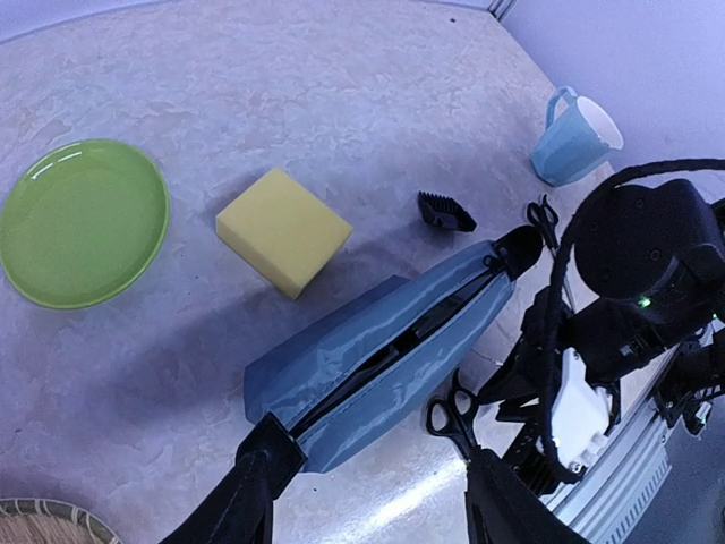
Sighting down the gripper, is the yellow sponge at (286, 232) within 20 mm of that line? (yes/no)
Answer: No
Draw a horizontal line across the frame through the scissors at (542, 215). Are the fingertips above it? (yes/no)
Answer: No
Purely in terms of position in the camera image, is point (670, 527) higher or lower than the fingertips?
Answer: Lower
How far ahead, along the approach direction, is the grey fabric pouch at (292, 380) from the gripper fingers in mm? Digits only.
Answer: 81
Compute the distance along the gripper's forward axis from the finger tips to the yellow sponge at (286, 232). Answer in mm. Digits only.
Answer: 215
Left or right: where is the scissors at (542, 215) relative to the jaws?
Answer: right
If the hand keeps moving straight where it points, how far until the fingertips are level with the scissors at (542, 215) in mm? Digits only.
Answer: 371
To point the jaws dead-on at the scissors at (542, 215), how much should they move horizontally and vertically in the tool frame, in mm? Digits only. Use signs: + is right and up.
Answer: (217, -49)
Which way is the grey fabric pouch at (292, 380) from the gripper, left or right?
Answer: left
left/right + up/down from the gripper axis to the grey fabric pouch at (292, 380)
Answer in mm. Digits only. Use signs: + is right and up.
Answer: (-35, -40)
